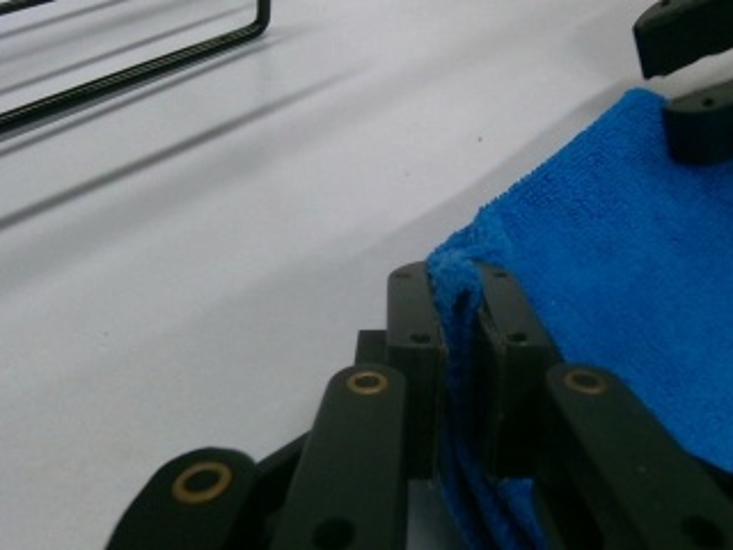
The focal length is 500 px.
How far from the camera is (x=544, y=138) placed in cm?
16.9

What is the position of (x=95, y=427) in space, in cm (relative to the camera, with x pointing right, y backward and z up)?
(-5.9, -11.2, -3.3)

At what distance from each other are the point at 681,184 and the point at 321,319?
4.83 inches

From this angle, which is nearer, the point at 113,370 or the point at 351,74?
the point at 113,370

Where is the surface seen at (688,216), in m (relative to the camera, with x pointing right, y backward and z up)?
(0.102, -0.150, 0.018)

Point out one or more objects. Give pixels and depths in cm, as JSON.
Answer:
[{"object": "cloth", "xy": [690, 285], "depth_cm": 14.1}]

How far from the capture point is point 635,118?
0.158 m

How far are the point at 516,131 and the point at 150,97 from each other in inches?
4.59

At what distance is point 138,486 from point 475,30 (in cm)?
18.2

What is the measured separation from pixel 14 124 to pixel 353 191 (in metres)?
0.092

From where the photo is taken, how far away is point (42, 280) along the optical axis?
123mm

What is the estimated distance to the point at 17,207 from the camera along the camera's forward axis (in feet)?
0.424

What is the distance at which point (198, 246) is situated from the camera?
5.23 inches

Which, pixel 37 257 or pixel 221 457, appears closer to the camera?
pixel 221 457

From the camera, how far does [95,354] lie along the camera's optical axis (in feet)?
0.388

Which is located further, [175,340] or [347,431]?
[175,340]

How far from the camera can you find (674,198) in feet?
0.497

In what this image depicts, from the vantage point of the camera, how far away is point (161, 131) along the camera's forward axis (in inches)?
5.71
